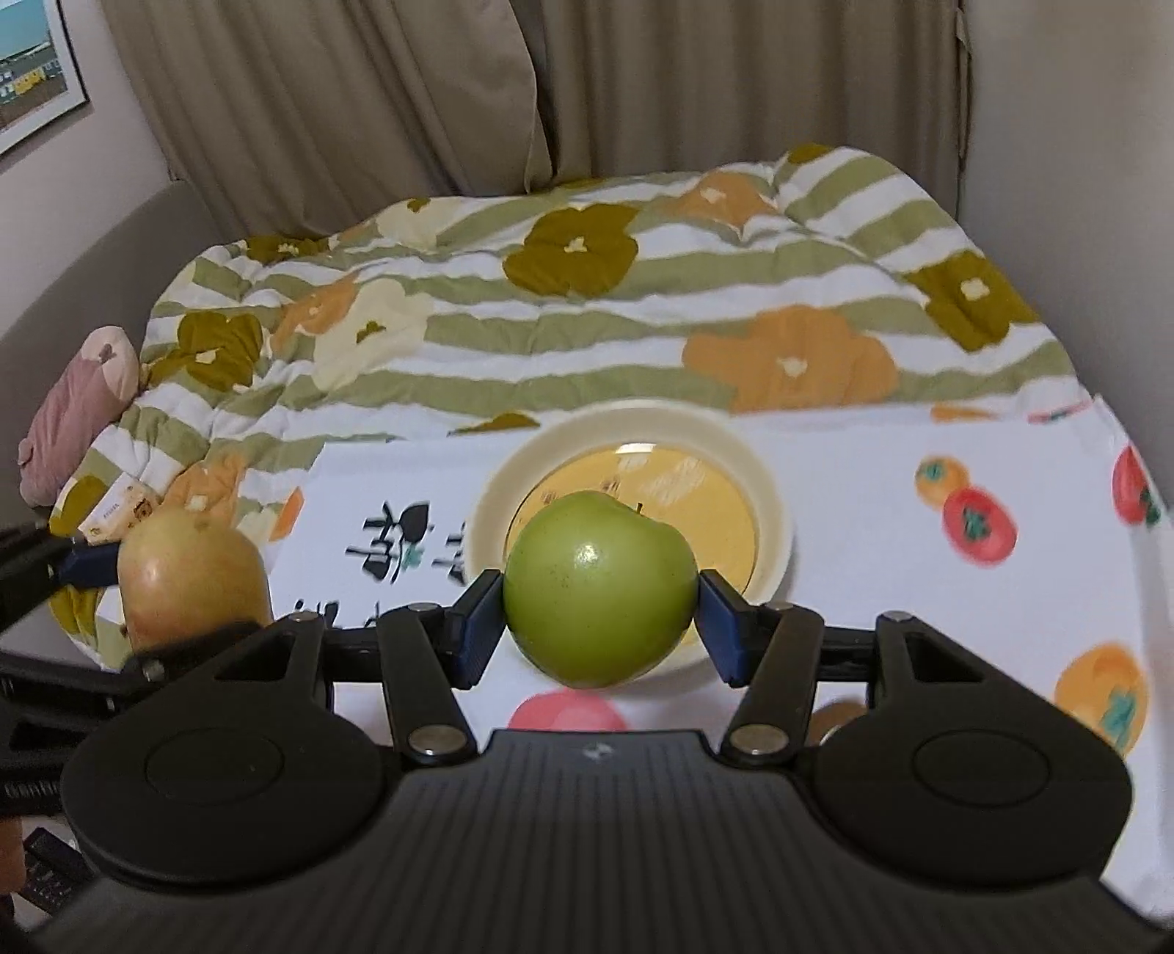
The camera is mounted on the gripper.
The distance from the camera to the striped floral quilt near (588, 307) is 872 mm.
The distance from the camera to the cream plate is 324 mm.
The distance from the camera to the white printed cloth is 325 mm.
The distance from the camera to the smooth green apple is 120 mm.
The smooth green apple near (600, 590) lies at a distance from the white printed cloth near (844, 542) of about 261 mm.
